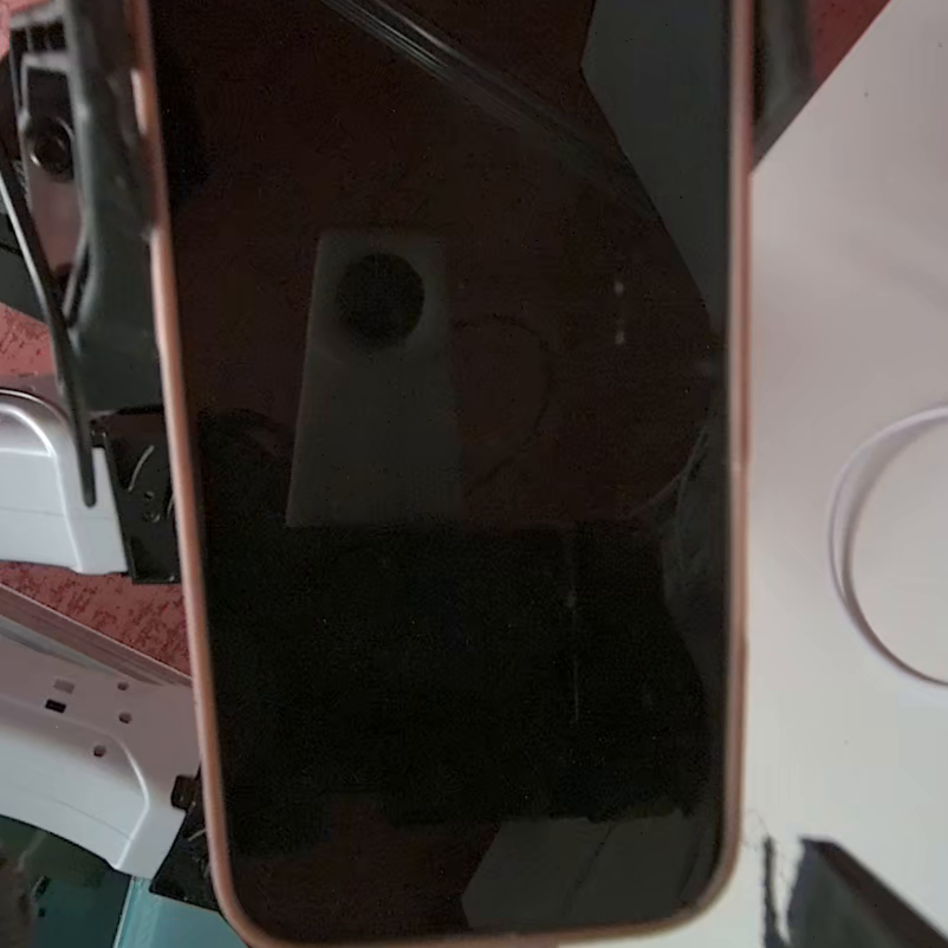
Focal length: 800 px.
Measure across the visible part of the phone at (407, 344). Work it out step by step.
True span ≈ 7.4 cm
Endpoints: (162, 357), (744, 327)
Span in pixels = sqrt((744 - 162)^2 + (357 - 327)^2) = 583 px
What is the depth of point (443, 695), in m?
0.110
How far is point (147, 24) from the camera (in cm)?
9.1
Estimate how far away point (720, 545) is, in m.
0.106
